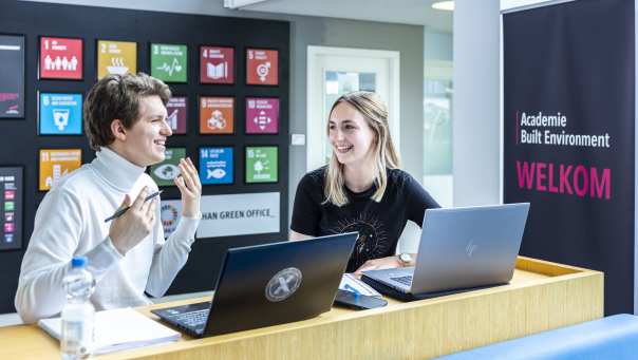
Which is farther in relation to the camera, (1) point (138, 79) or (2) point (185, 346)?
(1) point (138, 79)

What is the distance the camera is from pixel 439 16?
618 cm

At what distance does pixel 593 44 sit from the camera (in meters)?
3.33

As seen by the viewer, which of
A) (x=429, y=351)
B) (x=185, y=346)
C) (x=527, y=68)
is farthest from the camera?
(x=527, y=68)

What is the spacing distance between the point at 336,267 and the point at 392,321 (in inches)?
7.7

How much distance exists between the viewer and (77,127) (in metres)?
5.04

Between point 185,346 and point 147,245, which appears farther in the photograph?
point 147,245

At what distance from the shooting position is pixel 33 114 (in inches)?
192

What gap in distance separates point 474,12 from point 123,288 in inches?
99.9

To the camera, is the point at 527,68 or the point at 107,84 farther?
the point at 527,68

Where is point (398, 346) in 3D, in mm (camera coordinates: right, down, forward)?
(191, 400, 1758)

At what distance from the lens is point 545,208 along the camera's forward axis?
3559 millimetres

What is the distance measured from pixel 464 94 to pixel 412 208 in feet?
4.19

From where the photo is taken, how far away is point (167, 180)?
5.42 metres

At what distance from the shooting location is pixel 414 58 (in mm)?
6551

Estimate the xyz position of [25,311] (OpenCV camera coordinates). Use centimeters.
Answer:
(-70, 32, 175)

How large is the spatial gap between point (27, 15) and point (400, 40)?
10.3 ft

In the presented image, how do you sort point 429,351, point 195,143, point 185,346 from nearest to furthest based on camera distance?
point 185,346 < point 429,351 < point 195,143

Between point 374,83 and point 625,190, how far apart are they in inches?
137

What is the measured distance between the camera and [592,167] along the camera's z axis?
3.32 metres

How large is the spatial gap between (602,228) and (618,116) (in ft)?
1.64

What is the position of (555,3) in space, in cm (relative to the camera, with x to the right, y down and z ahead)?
(113, -85, 351)

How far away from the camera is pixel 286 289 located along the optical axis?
161 cm
